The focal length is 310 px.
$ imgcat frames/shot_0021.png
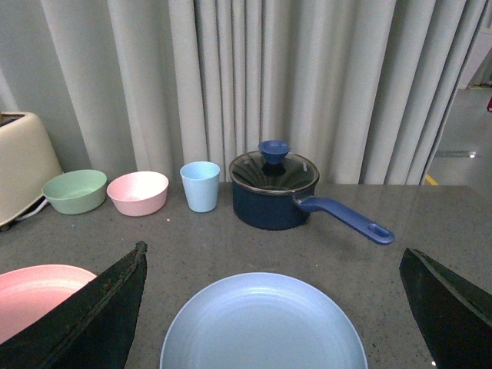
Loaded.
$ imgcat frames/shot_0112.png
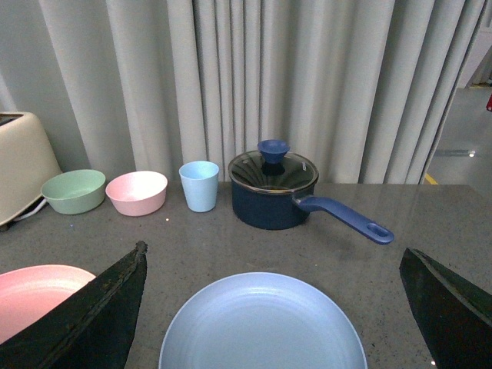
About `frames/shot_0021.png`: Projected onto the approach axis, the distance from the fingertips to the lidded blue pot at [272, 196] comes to 36 centimeters.
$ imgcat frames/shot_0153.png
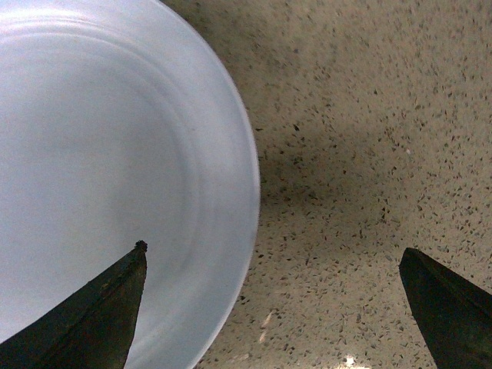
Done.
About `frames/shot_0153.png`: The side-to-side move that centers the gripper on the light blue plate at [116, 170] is 7 centimeters left.
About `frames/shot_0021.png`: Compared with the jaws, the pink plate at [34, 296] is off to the left.
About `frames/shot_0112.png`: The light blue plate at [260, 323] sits 32 centimeters from the gripper's fingertips.
